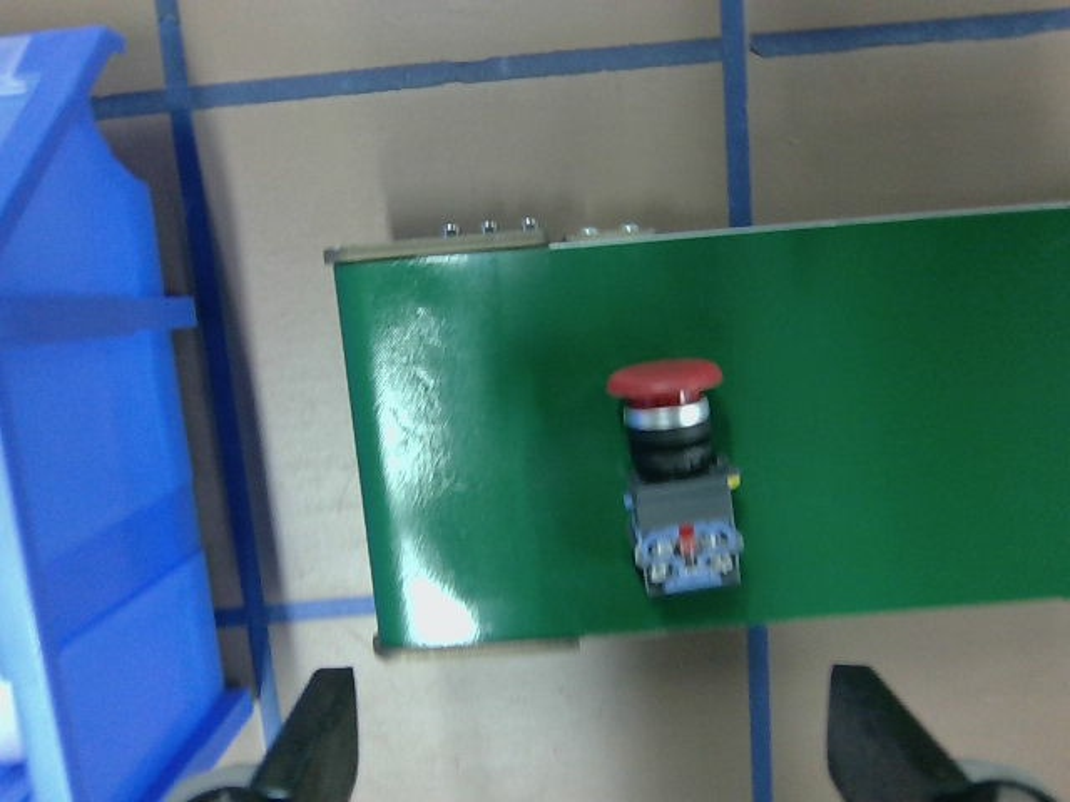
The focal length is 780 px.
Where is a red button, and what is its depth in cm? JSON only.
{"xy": [666, 383], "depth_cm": 27.0}
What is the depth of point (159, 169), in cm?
34.0
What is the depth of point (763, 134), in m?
0.333
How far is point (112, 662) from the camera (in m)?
0.283
